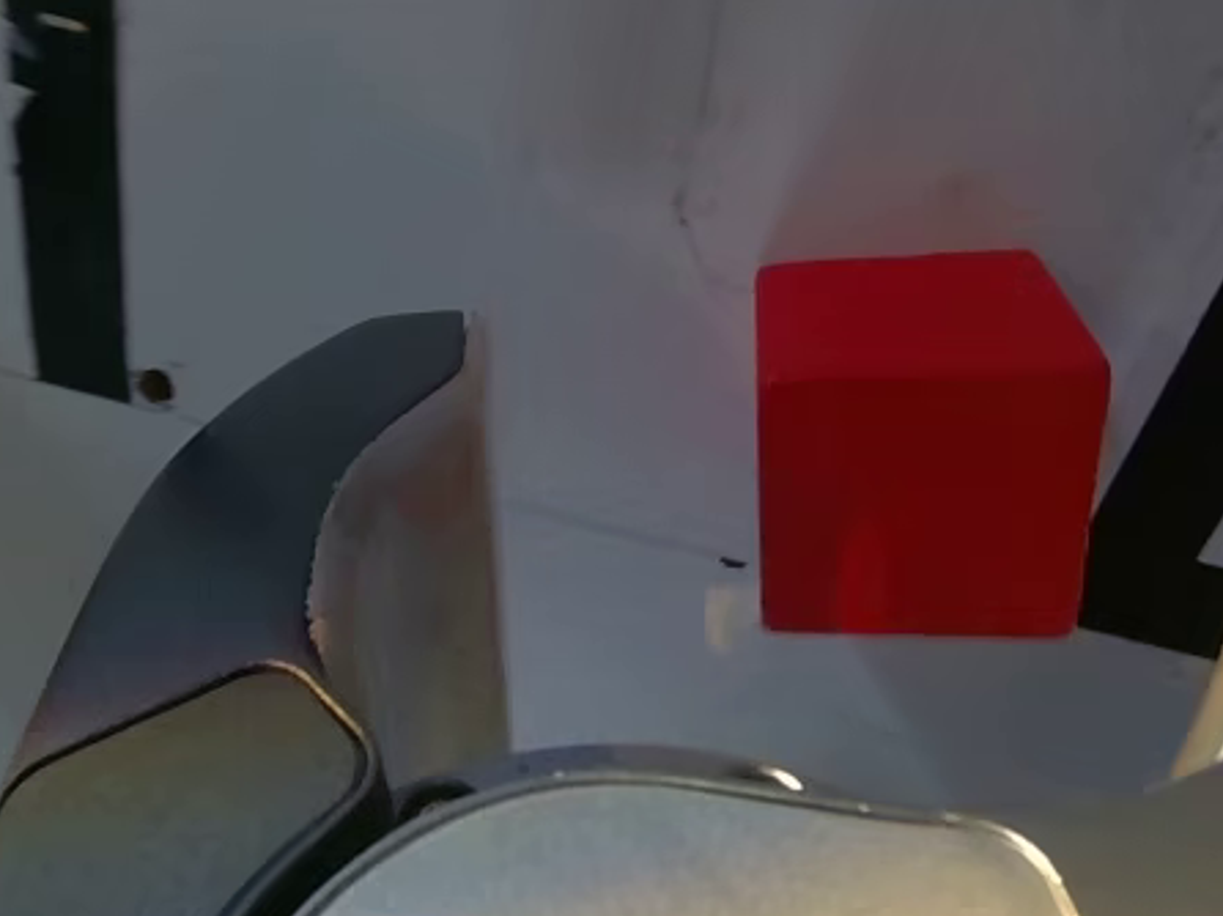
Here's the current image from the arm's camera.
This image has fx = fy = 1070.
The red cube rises 2 inches from the table.
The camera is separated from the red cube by 5 inches.
